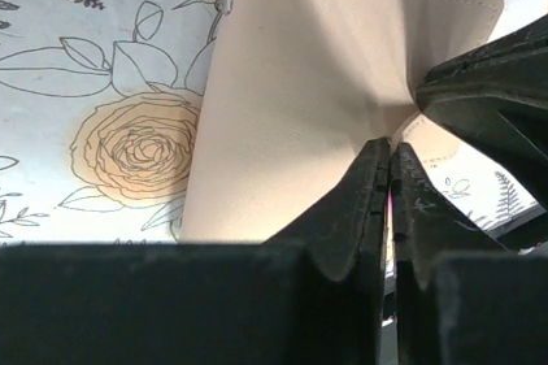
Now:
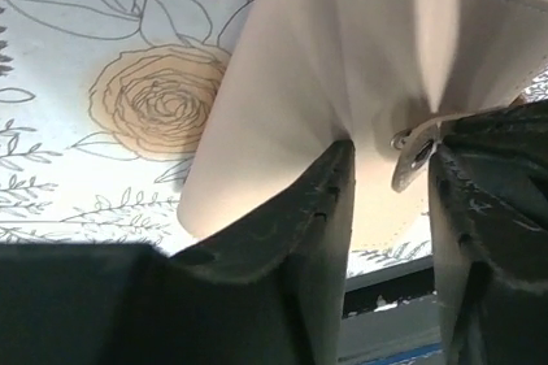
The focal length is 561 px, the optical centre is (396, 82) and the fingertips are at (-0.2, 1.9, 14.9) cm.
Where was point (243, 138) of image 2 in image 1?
[233, 168]
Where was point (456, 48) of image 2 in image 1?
[409, 48]
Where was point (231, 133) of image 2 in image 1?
[220, 164]
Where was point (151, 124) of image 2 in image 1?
[132, 171]
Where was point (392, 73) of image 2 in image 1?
[359, 82]
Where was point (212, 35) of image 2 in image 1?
[178, 79]
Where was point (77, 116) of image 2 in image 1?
[61, 174]
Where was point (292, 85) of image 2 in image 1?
[270, 108]
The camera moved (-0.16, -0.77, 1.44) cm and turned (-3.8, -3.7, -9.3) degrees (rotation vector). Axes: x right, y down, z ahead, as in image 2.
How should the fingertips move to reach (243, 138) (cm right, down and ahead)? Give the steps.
Same point in image 1: (233, 168)
Lens distortion: small
Corrected for the turn = (233, 168) rotated by (3.8, 3.7, 9.3) degrees = (264, 105)
Parallax in y = 105 - 138 = -33 px
Pixels from centre = 105 - 82 = 23 px
Depth = (focal length × move down - pixels from centre × move ahead) / parallax = (561 × (-0.77) - 23 × 1.44) / (-33) = (-431.97 - 33.12) / (-33) = -465.09 / (-33) = 14.1 cm
Right of the camera = (x - centre x) × depth / focal length = (243 - 396) × 14.1 / 561 = -3.8 cm
Down from the camera = (y - centre y) × depth / focal length = (138 - 82) × 14.1 / 561 = 1.4 cm
Offset = (right, down, depth) - fingertips = (-3.8, 1.4, 14.1) - (-0.2, 1.9, 14.9) = (-3.6, -0.5, -0.8) cm
If I closed now, would that point be between the fingertips? maybe
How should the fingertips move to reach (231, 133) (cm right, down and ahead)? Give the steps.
Same point in image 1: (220, 164)
Lens distortion: small
Corrected for the turn = (220, 164) rotated by (3.8, 3.7, 9.3) degrees = (252, 99)
Parallax in y = 99 - 133 = -34 px
Pixels from centre = 99 - 82 = 17 px
Depth = (focal length × move down - pixels from centre × move ahead) / parallax = (561 × (-0.77) - 17 × 1.44) / (-34) = (-431.97 - 24.48) / (-34) = -456.45 / (-34) = 13.4 cm
Right of the camera = (x - centre x) × depth / focal length = (231 - 396) × 13.4 / 561 = -3.9 cm
Down from the camera = (y - centre y) × depth / focal length = (133 - 82) × 13.4 / 561 = 1.2 cm
Offset = (right, down, depth) - fingertips = (-3.9, 1.2, 13.4) - (-0.2, 1.9, 14.9) = (-3.7, -0.7, -1.5) cm
If I closed now, would that point be between the fingertips? maybe
